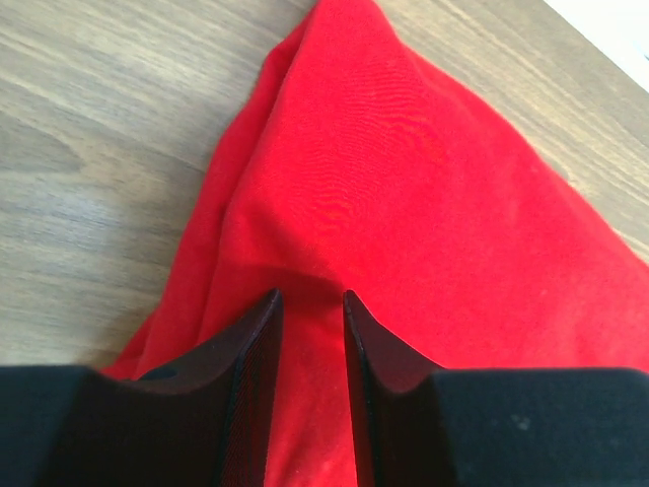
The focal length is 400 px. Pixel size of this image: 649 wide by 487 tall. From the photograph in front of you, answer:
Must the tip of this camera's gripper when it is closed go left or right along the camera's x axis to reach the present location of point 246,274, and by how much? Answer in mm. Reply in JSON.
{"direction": "left", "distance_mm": 23}

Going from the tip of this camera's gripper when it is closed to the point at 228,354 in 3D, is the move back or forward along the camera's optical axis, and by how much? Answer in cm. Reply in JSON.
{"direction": "back", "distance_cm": 6.4}

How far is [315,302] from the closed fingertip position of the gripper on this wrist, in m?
0.008

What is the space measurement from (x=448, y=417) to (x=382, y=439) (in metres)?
0.027

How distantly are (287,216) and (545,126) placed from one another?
0.510 ft

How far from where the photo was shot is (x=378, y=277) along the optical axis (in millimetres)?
166

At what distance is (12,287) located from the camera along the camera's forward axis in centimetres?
12.8

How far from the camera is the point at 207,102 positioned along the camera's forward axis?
0.143m

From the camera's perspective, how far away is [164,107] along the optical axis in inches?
5.43

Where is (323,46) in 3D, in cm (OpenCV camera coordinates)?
(-0.1, -7.4, 14.5)

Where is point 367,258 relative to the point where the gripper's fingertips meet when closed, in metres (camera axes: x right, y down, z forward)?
(0.023, -0.015, 0.013)

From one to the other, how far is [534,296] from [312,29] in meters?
0.163

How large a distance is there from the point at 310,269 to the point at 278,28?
0.092 metres

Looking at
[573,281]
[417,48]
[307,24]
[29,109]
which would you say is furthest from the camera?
[573,281]

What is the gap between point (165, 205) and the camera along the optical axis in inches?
5.62

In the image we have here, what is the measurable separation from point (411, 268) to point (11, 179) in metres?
0.147

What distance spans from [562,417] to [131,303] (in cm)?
14.4

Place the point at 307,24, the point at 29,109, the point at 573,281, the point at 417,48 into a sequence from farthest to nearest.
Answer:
the point at 573,281 > the point at 417,48 > the point at 307,24 > the point at 29,109

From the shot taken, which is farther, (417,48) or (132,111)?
(417,48)

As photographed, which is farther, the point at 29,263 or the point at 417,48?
the point at 417,48

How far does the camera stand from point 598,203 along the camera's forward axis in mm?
235

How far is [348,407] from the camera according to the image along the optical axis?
0.165 m

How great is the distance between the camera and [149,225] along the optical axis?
142mm

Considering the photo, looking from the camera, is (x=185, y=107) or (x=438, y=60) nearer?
(x=185, y=107)

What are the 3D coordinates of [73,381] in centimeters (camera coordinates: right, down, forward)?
(-2.2, 1.1, 3.3)

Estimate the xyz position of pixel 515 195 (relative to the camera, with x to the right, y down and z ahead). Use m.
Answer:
(0.090, -0.025, 0.189)

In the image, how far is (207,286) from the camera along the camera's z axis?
0.457 feet
